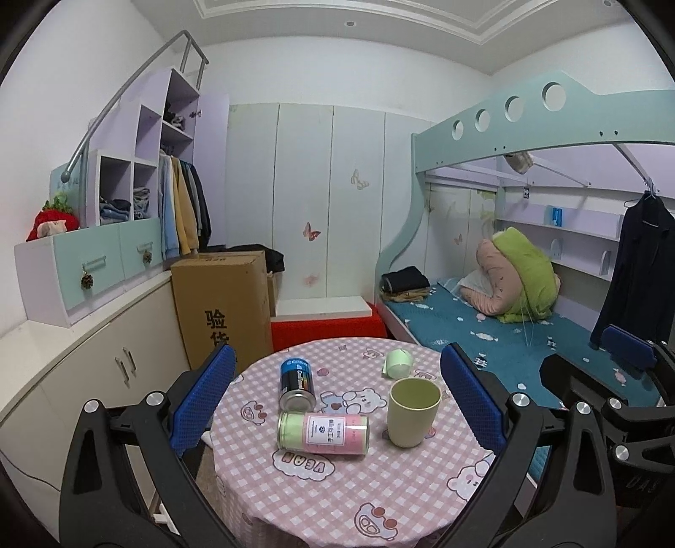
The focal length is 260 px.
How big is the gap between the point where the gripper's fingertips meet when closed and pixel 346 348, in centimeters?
56.7

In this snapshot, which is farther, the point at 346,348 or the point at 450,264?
the point at 450,264

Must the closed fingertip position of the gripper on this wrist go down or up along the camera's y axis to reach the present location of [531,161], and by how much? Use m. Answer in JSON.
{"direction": "up", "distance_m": 0.566}

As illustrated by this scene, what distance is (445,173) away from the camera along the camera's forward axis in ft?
6.057

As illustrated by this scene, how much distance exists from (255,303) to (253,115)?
4.492ft

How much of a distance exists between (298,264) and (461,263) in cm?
139.4

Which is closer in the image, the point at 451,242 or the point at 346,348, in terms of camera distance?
the point at 346,348

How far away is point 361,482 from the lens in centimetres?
27.7

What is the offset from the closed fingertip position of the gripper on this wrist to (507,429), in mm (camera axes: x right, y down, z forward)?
(54, 16, -73)

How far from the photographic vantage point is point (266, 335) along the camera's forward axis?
128.8cm

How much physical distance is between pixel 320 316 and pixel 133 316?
1151 mm

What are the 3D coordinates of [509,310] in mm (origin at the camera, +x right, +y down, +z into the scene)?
(1093, 250, 1373)

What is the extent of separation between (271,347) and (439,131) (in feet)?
5.537

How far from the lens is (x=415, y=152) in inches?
69.48

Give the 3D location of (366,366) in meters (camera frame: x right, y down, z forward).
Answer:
(0.068, 0.226, 0.586)

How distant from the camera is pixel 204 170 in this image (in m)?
1.538

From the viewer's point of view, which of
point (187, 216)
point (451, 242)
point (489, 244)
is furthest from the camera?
point (451, 242)

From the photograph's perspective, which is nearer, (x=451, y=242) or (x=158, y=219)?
(x=158, y=219)

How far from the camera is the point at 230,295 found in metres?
1.124

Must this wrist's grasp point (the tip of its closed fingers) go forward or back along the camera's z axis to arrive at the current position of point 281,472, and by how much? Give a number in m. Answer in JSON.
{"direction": "forward", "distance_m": 0.161}

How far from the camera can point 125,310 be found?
698 millimetres

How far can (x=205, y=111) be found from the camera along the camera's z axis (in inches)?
55.96

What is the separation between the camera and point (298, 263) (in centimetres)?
189.0

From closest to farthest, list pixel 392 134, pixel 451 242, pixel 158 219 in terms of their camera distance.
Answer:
pixel 158 219, pixel 392 134, pixel 451 242

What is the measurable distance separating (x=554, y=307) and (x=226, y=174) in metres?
2.595

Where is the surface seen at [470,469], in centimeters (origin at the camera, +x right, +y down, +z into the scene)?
(20.3, 30.3, 27.0)

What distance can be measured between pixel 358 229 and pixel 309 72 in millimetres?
1321
